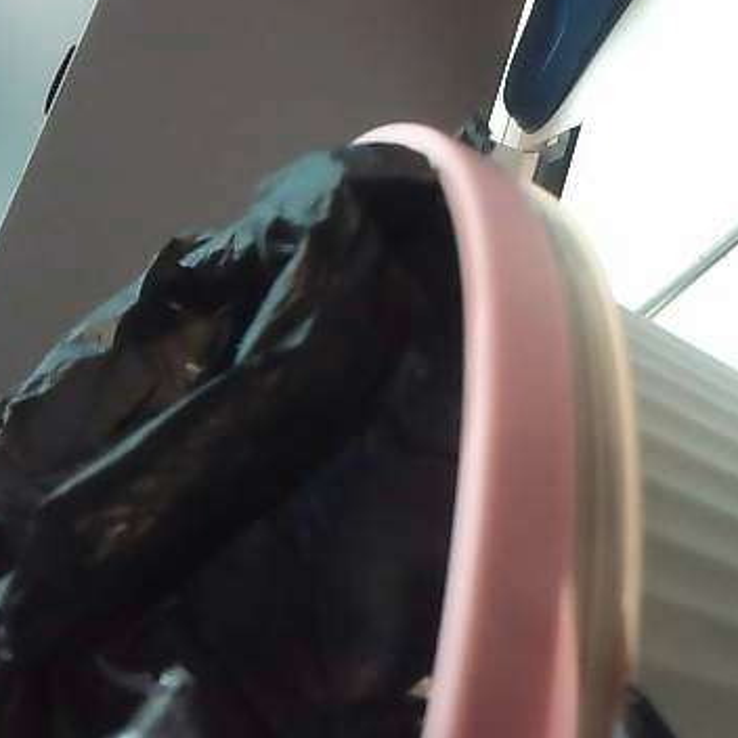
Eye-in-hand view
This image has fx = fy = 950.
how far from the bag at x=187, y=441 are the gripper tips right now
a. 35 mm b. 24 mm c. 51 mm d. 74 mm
c. 51 mm
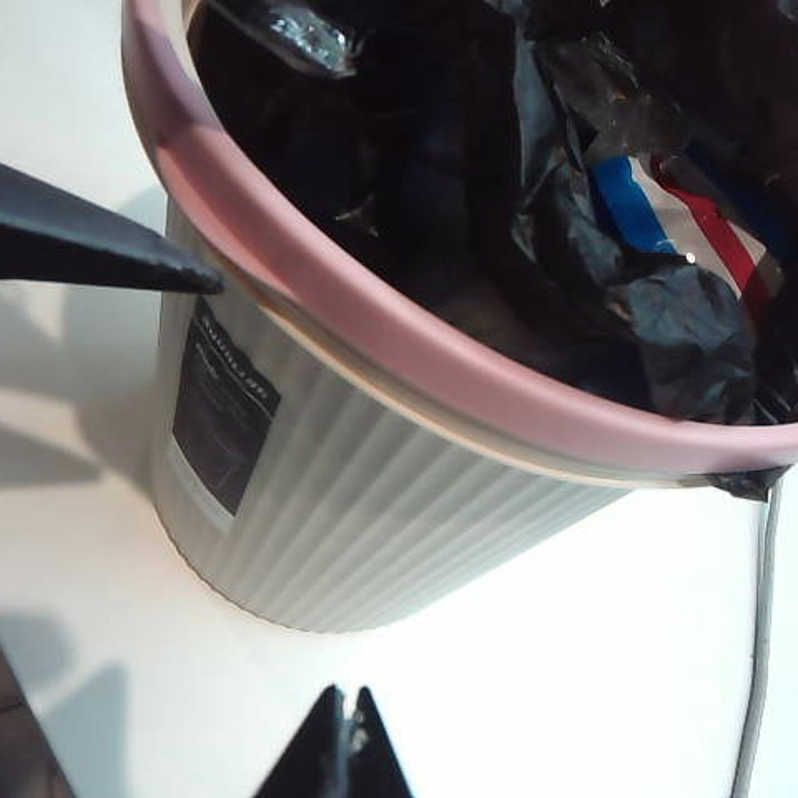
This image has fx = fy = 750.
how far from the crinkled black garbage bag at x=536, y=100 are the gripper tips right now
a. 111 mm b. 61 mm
a. 111 mm
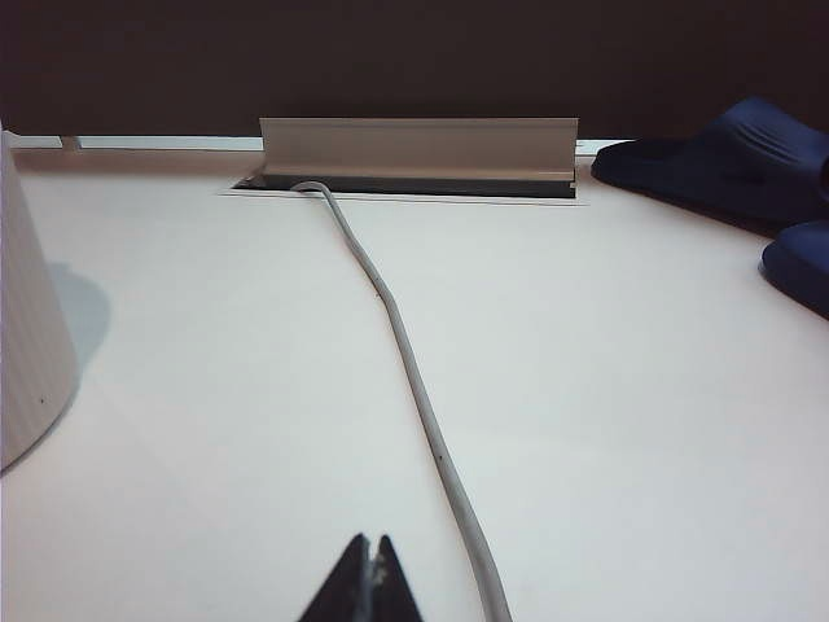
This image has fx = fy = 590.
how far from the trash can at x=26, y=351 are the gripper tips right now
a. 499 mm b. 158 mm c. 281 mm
c. 281 mm
